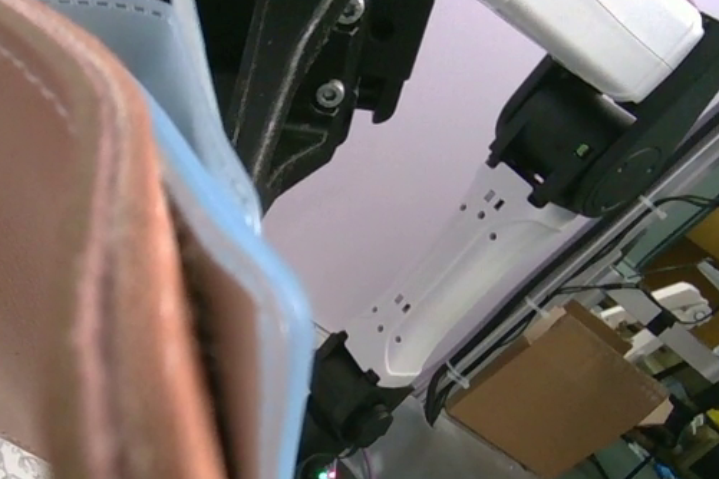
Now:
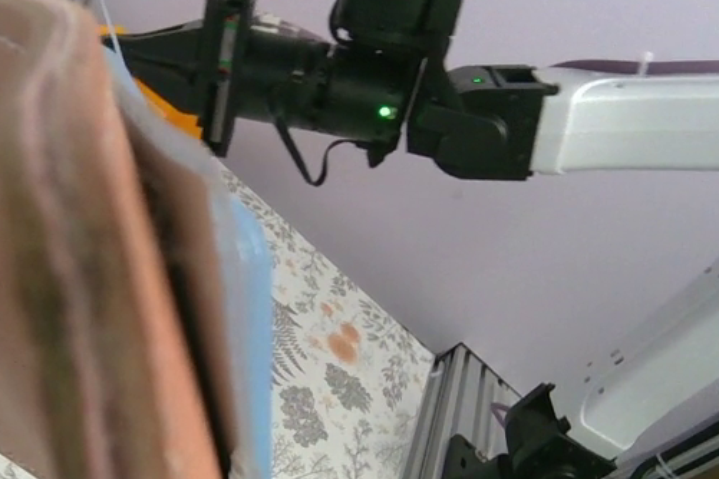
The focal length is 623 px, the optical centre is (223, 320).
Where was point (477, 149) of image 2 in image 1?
moved
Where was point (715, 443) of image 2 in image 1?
[488, 342]
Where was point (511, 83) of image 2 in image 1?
moved
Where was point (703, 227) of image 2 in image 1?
[452, 151]
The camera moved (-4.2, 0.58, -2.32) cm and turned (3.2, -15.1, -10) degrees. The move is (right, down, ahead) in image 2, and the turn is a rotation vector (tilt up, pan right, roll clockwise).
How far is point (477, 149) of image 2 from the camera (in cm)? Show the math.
In image 1: it moved, so can't triangulate
Depth ≈ 38.3 cm
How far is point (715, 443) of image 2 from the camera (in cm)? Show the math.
In image 1: (488, 342)
Lens distortion: too large to triangulate
Depth ≈ 76.5 cm
